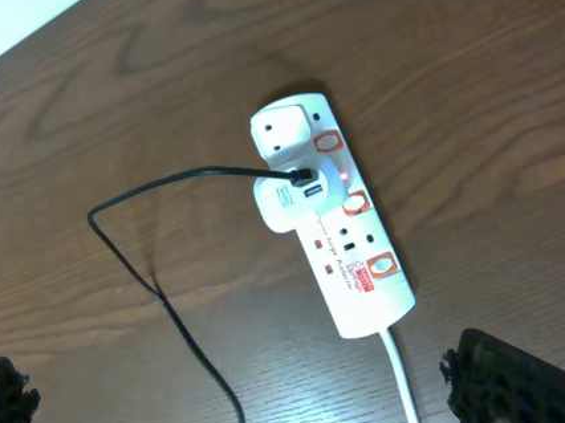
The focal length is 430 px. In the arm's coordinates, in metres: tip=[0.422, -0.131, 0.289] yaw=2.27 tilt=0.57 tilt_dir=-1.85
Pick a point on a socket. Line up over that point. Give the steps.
Socket: at (297, 135)
Going straight down, the gripper lands at: (334, 276)
Gap right in the picture ≈ -0.028 m
Gap up in the picture ≈ 0.115 m
Picture right, in the arm's axes = (cos(yaw), sin(yaw)) = (cos(2.27), sin(2.27)) = (-0.644, 0.765)
Picture up, in the arm's axes = (-sin(yaw), cos(yaw)) = (-0.765, -0.644)
Move = gap right × picture right + gap up × picture up = -0.028 × (-0.644, 0.765) + 0.115 × (-0.765, -0.644) = (-0.070, -0.095) m
Goal = tip + move = (0.422, -0.131) + (-0.070, -0.095) = (0.352, -0.226) m
Length of the move = √((-0.070)² + (-0.095)²) = 0.118 m
Lined up before moving (within 0.02 m)? 0.118 ≥ 0.02, so no
